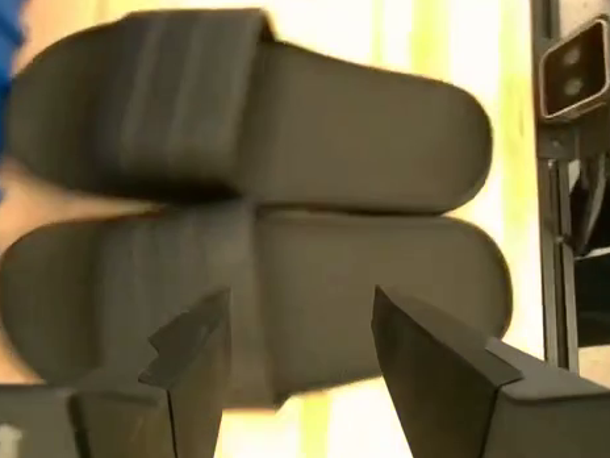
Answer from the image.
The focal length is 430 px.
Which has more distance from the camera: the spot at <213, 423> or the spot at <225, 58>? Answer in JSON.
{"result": "spot at <225, 58>"}
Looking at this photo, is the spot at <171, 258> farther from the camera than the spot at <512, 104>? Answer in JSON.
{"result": false}
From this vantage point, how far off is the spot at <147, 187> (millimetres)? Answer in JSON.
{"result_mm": 199}
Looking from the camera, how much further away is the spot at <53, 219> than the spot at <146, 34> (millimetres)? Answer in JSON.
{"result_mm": 30}
